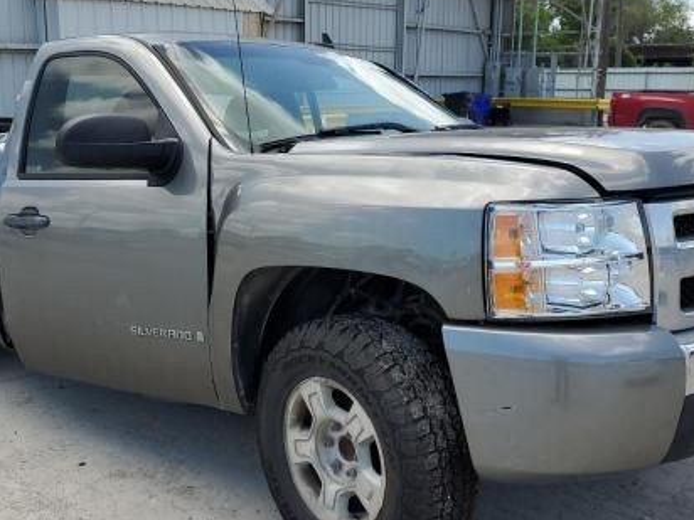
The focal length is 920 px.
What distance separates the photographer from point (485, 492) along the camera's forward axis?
349 cm

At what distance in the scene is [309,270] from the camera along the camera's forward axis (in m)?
2.92

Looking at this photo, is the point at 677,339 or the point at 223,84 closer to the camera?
the point at 677,339

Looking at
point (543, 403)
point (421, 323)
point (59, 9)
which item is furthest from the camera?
point (59, 9)

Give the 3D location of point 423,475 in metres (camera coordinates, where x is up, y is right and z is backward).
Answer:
(-0.59, 0.21, -2.51)

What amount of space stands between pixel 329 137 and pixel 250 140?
307mm

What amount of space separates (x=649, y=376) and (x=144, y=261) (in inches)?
69.9

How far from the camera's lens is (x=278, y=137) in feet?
10.8

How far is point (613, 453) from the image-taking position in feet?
7.87

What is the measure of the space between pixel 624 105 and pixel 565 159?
56.9 ft

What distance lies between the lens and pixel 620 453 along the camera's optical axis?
2404mm

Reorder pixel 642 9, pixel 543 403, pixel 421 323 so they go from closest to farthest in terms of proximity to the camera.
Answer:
1. pixel 543 403
2. pixel 421 323
3. pixel 642 9

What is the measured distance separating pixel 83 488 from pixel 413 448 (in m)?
1.57

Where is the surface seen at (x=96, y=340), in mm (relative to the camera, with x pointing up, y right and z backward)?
(-315, -975, -3540)

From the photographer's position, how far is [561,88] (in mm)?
29996

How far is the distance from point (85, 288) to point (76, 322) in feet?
0.57

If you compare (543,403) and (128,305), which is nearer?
(543,403)

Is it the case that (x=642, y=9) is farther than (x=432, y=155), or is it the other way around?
(x=642, y=9)

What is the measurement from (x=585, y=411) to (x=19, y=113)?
9.01 ft

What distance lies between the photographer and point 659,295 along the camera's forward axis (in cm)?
243

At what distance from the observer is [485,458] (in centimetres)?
246

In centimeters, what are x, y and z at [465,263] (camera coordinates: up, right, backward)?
(-1, 31, -243)

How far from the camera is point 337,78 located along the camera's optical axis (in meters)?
3.91
